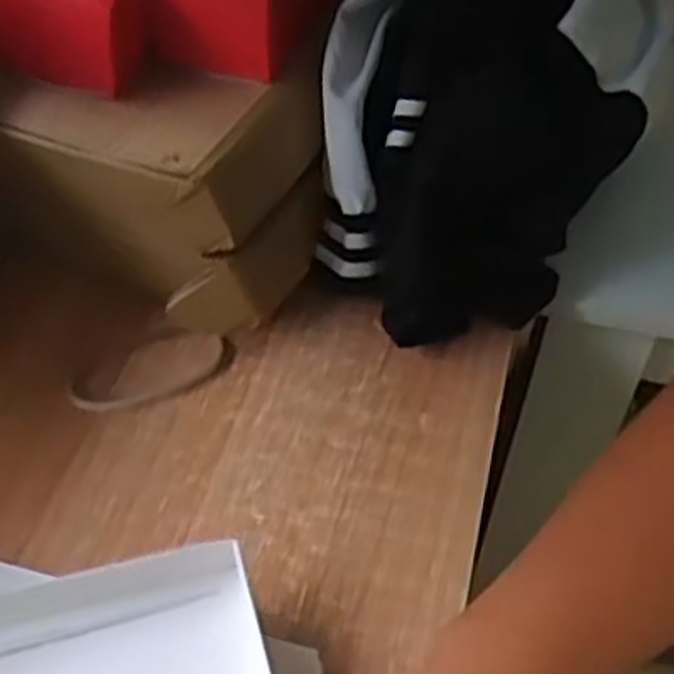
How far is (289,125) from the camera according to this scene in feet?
2.106

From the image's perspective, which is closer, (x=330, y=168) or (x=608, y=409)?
(x=330, y=168)

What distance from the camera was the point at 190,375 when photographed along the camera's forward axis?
0.629 metres

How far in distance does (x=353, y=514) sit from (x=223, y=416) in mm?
110

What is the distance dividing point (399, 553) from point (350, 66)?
12.19 inches

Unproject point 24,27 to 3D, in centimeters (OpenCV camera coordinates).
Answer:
(-19.5, -19.3, 58.5)

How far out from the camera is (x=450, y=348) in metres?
0.653

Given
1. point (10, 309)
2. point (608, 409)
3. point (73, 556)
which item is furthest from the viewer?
point (608, 409)

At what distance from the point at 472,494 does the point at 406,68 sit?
27.3 centimetres

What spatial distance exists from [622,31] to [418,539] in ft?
1.284

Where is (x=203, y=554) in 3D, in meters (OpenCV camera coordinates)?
(-0.069, 0.112, 0.493)

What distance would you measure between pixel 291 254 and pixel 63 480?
0.211 metres

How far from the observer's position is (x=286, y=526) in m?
0.563

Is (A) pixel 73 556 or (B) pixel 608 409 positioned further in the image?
(B) pixel 608 409

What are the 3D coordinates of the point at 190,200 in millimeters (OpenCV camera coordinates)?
(-89, -83, 574)

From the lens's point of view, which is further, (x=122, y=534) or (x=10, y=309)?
(x=10, y=309)

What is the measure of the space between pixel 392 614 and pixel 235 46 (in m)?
0.364

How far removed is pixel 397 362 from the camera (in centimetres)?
64.6

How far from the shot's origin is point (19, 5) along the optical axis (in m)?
0.578

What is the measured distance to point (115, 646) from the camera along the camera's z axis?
0.469 metres

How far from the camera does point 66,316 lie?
2.093ft

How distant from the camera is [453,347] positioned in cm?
65.4

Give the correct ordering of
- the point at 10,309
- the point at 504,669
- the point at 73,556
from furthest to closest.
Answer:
1. the point at 10,309
2. the point at 73,556
3. the point at 504,669
